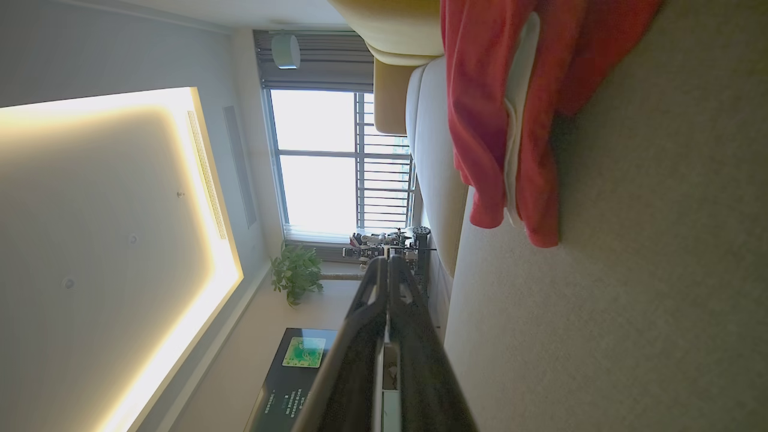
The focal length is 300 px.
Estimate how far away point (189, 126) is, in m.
2.745
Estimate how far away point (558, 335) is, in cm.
19.9
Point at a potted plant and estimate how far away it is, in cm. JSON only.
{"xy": [297, 273], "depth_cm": 394.3}
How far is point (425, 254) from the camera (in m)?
3.299
